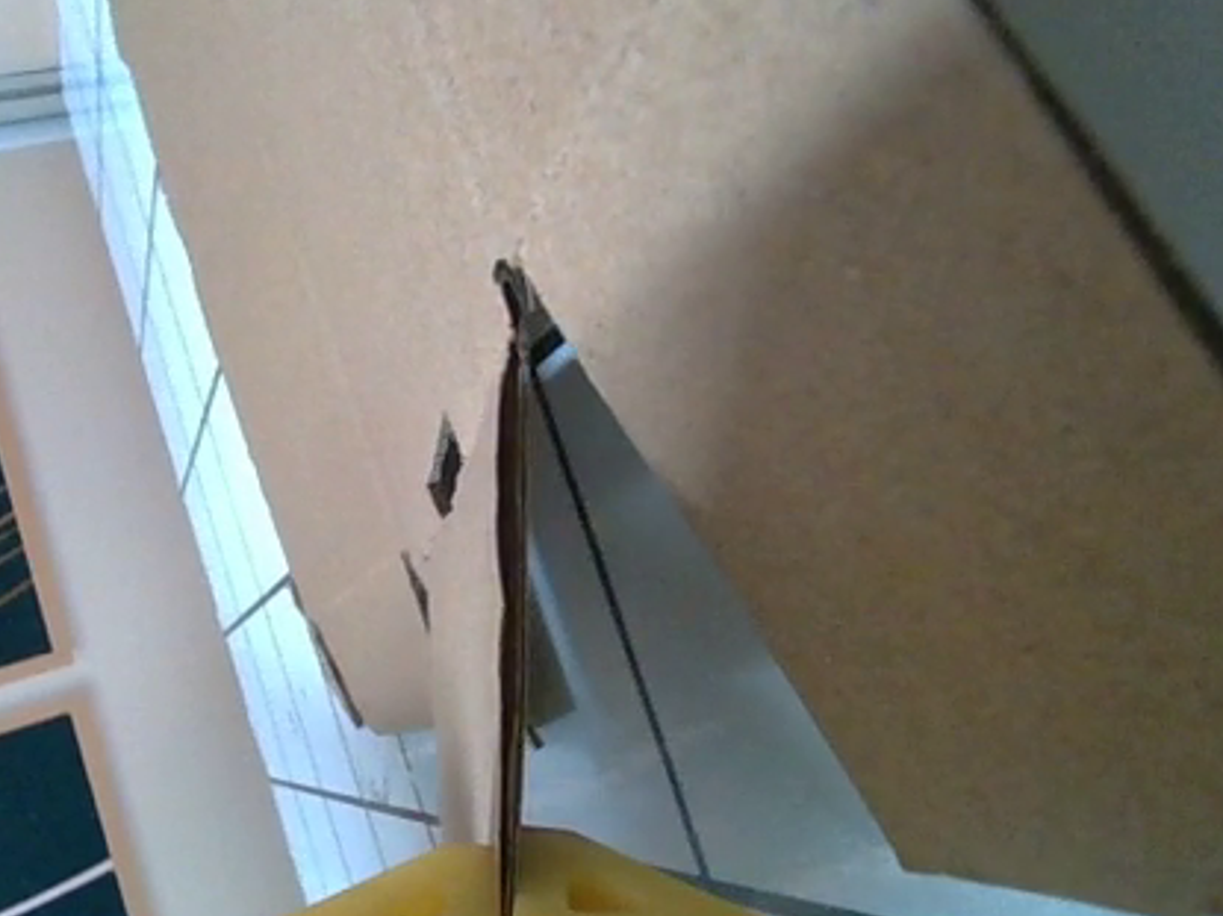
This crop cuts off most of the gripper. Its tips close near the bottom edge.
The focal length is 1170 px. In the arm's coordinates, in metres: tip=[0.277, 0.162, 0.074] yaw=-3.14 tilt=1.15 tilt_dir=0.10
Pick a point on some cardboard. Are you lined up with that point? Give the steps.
Cardboard: at (1206, 693)
Going straight down, the gripper lands at: (1056, 690)
Gap right in the image ≈ 0.012 m
Gap up in the image ≈ 0.009 m
Image right, in the arm's axes = (cos(yaw), sin(yaw)) = (cos(-3.14), sin(-3.14)) = (-1.000, -0.002)
Image up, in the arm's axes = (-sin(yaw), cos(yaw)) = (0.002, -1.000)
Move = gap right · image right + gap up · image up = 0.012 · (-1.000, -0.002) + 0.009 · (0.002, -1.000) = (-0.012, -0.009) m
Goal = tip + move = (0.277, 0.162) + (-0.012, -0.009) = (0.265, 0.153) m
Length of the move = √((-0.012)² + (-0.009)²) = 0.015 m
Lined up (within 0.02 m)? 0.015 < 0.02, so yes
